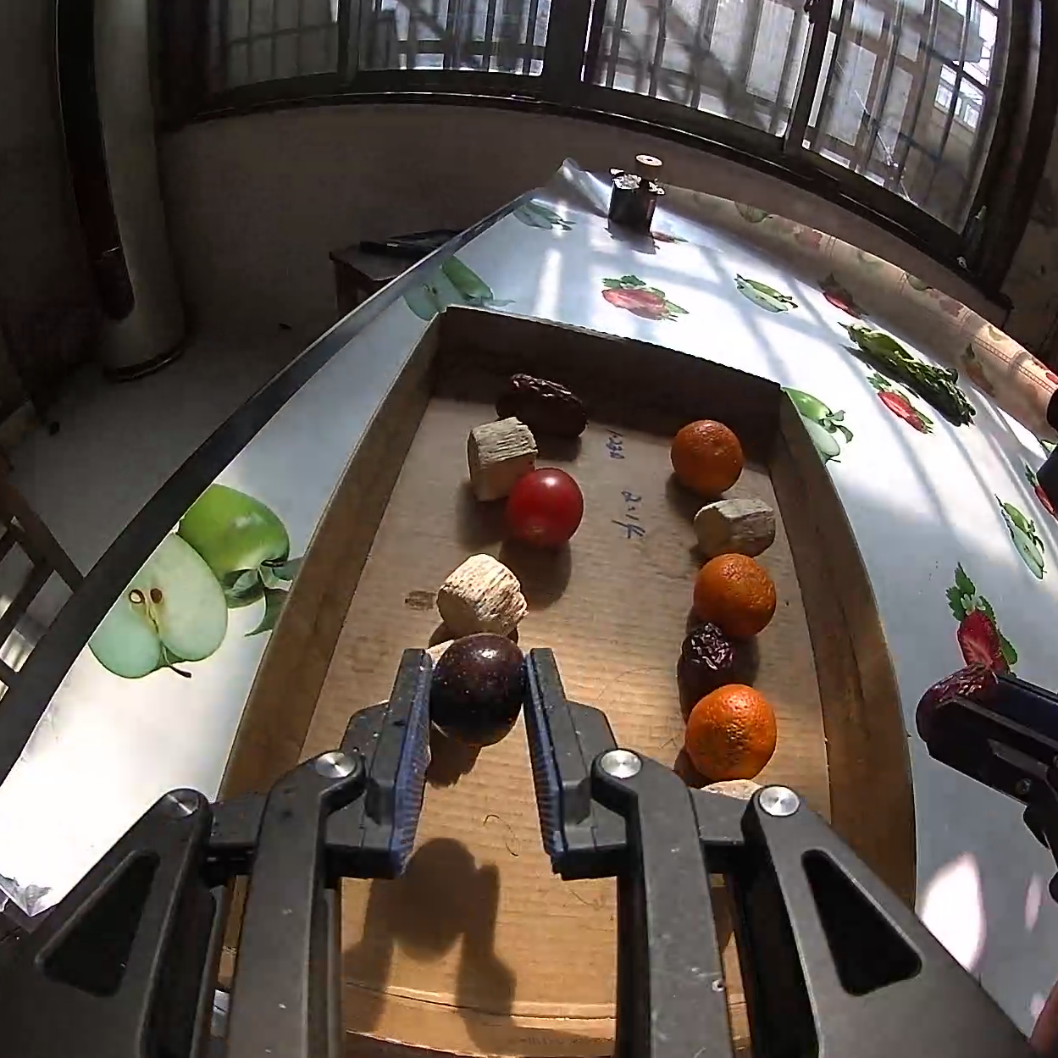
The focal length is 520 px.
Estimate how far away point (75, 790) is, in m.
0.11
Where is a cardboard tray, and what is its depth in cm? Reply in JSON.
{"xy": [474, 952], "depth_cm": 11.2}
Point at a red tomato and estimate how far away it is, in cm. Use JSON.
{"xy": [545, 505], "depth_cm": 18.9}
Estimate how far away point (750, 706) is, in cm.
13.7
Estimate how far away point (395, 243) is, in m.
1.08
